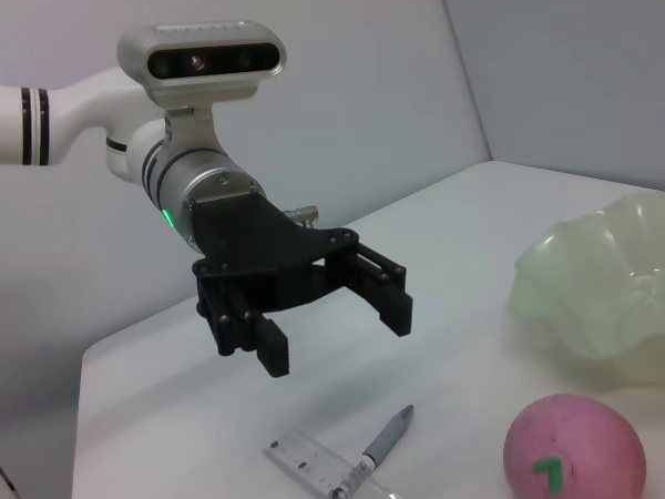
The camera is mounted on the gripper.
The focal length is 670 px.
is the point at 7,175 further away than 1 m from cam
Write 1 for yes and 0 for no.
0

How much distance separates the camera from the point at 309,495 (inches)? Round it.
roughly 17 in

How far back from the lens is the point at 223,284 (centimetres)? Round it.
roughly 33 cm

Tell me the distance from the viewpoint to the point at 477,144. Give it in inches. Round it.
roughly 37 in

